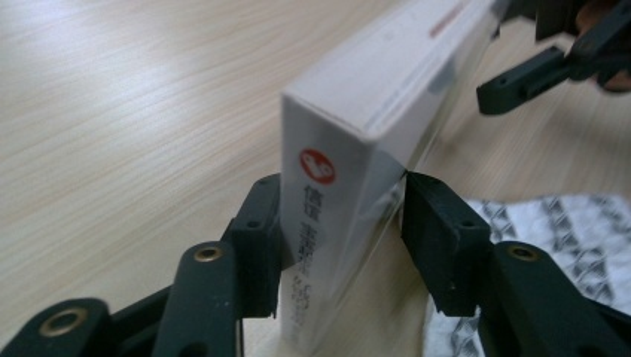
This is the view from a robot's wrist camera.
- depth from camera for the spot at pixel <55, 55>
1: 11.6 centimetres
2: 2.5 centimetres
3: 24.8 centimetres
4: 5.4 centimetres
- 3: 24.8 centimetres
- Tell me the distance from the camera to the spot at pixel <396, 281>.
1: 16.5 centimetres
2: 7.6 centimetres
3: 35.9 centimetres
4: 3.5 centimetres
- 1: 16.5 centimetres
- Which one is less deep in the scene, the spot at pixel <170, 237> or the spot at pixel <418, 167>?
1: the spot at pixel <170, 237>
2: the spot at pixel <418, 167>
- 1: the spot at pixel <170, 237>
